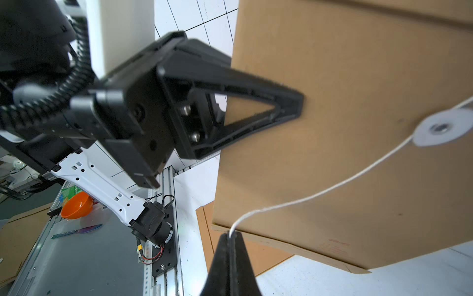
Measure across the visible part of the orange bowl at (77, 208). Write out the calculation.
True size ≈ 9.9 cm
Opposite edges: (69, 199), (85, 215)
Apparent size = sqrt((85 - 69)^2 + (215 - 199)^2) = 23 px
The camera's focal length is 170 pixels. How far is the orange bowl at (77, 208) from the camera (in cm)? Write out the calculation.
Distance = focal length * true size / apparent size = 170 * 9.9 / 23 = 73.2 cm
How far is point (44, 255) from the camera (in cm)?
60.9
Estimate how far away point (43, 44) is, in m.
0.104
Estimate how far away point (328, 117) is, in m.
0.098
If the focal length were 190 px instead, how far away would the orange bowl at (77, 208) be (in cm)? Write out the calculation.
Distance = focal length * true size / apparent size = 190 * 9.9 / 23 = 81.8 cm
